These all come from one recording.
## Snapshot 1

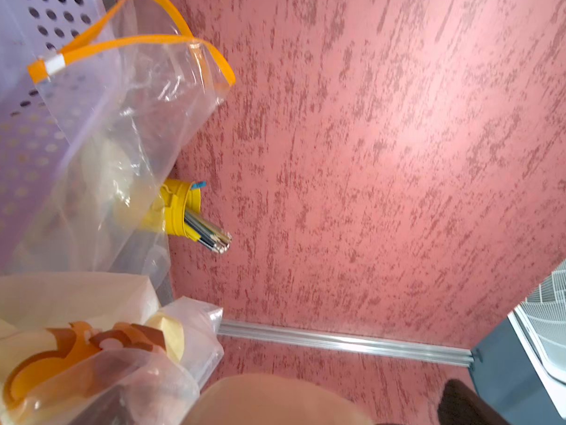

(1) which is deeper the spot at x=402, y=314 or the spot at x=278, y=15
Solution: Farther: the spot at x=402, y=314
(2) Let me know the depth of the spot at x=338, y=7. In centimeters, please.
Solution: The depth is 45.3 cm.
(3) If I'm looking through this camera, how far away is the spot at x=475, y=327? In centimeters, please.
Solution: 90.8 cm from the camera.
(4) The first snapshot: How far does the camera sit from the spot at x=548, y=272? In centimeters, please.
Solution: I'd estimate 74.6 cm.
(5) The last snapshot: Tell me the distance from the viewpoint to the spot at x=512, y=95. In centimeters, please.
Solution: Roughly 50.5 cm.
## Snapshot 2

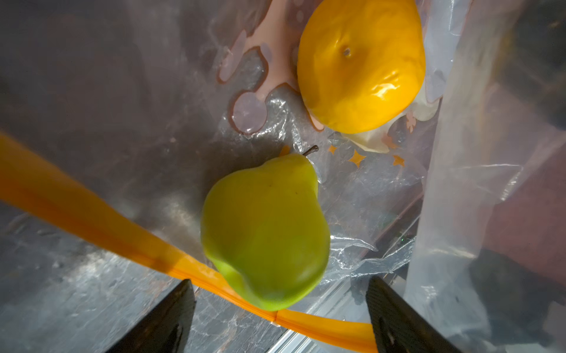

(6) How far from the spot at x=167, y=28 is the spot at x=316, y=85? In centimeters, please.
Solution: Approximately 7.9 cm.
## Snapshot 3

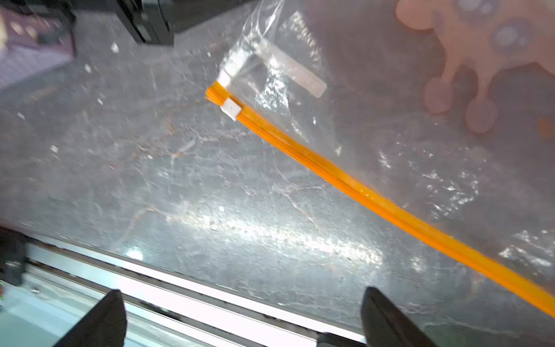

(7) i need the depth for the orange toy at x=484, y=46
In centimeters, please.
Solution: Estimated at 21.6 cm.
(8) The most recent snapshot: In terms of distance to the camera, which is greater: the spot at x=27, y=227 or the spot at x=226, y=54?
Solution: That's the spot at x=27, y=227.
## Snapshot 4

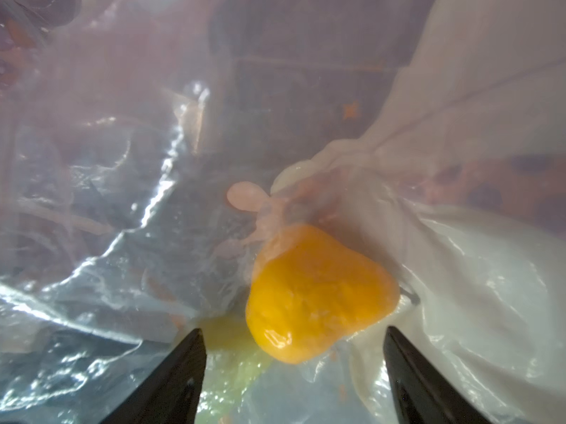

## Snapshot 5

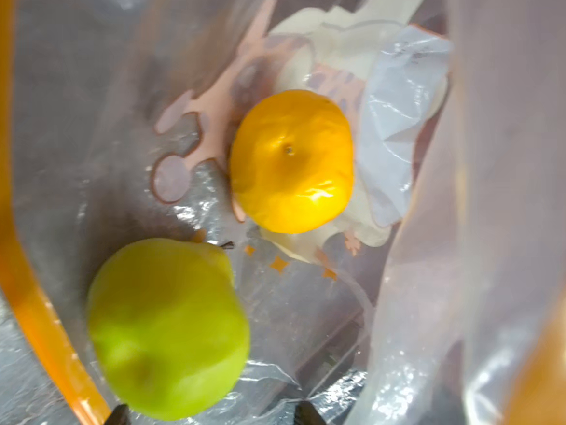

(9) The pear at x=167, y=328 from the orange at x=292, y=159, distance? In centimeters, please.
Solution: Around 10.6 cm, point to point.
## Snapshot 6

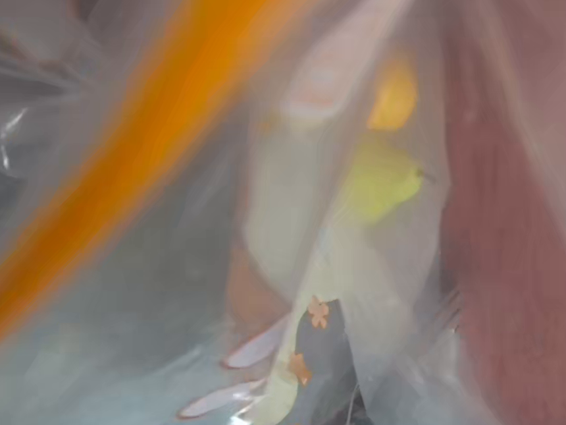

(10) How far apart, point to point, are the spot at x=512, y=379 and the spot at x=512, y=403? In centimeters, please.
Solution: Looks like 4.3 cm.
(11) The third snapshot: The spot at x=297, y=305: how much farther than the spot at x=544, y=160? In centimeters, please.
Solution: Something like 5.9 cm.
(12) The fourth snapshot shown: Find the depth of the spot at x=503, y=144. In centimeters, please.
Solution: Depth: 11.9 cm.
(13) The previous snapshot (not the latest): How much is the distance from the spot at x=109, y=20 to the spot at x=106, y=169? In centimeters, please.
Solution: About 5.7 cm, straight-line.
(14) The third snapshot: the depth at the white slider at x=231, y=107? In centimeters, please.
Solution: Roughly 26.1 cm.
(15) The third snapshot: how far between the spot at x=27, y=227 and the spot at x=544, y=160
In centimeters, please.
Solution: About 56.7 cm.
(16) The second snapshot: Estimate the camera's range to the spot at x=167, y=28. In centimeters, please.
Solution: Roughly 9.4 cm from the viewpoint.
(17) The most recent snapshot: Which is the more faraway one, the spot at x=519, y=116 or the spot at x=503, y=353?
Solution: My answer is the spot at x=503, y=353.
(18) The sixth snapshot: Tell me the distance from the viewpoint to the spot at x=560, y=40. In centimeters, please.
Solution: Somewhere near 49.1 cm.
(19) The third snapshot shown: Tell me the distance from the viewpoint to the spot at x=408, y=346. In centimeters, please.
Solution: Somewhere near 7.7 cm.
